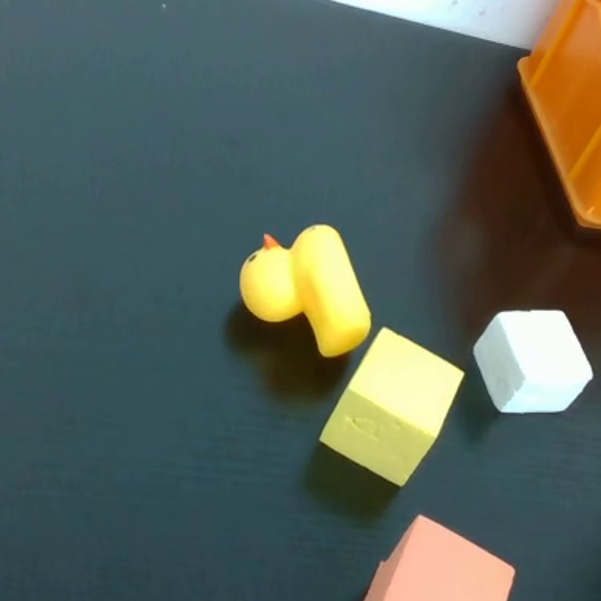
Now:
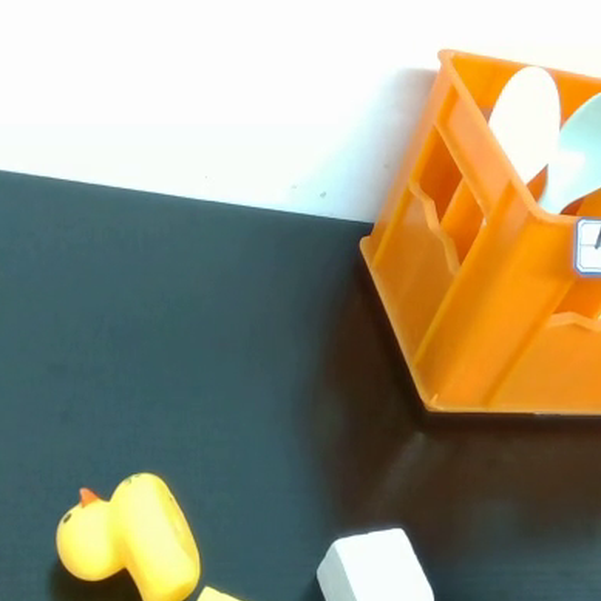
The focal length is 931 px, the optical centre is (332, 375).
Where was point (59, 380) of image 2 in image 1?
[233, 153]
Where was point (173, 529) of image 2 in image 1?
[352, 276]
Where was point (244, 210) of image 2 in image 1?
[403, 24]
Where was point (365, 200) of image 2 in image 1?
[522, 24]
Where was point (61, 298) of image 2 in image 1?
[232, 81]
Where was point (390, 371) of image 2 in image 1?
[543, 186]
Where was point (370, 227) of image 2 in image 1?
[527, 51]
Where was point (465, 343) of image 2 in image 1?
out of view
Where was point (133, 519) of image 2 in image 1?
[317, 261]
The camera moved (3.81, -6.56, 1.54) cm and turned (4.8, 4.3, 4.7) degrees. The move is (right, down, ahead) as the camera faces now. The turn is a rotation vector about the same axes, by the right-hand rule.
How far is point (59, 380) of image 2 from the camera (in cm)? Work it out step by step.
Match in image 1: (233, 153)
Lens distortion: small
Corrected for the turn = (233, 153) rotated by (-4.8, -4.3, -4.7) degrees = (149, 244)
Parallax in y = 244 - 380 = -136 px
Pixels from centre = 244 - 375 = -131 px
Depth = (focal length × move down - pixels from centre × move ahead) / parallax = (931 × (-6.56) - (-131) × 1.54) / (-136) = (-6107.36 - (-201.74)) / (-136) = -5905.62 / (-136) = 43.4 cm
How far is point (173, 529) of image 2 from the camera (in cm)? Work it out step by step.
Match in image 1: (352, 276)
Lens distortion: small
Corrected for the turn = (352, 276) rotated by (-4.8, -4.3, -4.7) degrees = (277, 356)
Parallax in y = 356 - 529 = -173 px
Pixels from centre = 356 - 375 = -19 px
Depth = (focal length × move down - pixels from centre × move ahead) / parallax = (931 × (-6.56) - (-19) × 1.54) / (-173) = (-6107.36 - (-29.26)) / (-173) = -6078.1 / (-173) = 35.1 cm
